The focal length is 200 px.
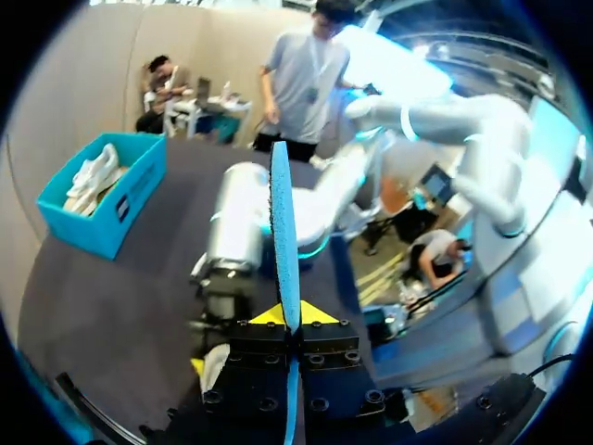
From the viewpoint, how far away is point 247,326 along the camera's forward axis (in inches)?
3.26

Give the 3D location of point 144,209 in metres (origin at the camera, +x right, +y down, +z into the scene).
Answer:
(-0.424, -0.048, 0.430)

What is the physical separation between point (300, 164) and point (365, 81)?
116.2 centimetres

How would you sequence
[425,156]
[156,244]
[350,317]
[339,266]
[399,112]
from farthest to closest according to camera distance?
[425,156] → [339,266] → [350,317] → [156,244] → [399,112]

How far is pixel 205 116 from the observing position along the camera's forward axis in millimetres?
1272

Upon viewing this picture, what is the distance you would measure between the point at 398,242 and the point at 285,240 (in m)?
2.520

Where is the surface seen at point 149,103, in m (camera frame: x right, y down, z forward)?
(-1.552, -1.320, 1.336)

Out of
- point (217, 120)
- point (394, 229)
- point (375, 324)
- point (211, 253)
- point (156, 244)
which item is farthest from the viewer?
point (394, 229)

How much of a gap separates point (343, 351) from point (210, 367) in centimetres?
25.5

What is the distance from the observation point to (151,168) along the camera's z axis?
435 millimetres

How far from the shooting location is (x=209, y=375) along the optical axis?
0.207 metres

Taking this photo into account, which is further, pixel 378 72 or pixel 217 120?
pixel 217 120

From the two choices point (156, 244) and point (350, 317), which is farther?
point (350, 317)

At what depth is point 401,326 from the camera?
0.907 meters

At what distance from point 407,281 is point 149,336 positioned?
2.129 meters

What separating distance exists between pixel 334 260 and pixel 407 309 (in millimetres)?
863

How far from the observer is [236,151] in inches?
31.68

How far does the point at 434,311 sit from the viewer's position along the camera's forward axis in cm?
55.5

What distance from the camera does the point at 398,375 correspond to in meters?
0.521

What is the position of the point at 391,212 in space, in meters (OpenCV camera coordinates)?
(0.878, -0.130, 1.633)

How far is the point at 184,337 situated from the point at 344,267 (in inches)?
17.82

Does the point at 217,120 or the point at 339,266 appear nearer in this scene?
the point at 339,266

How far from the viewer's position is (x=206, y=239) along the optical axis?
0.455 meters
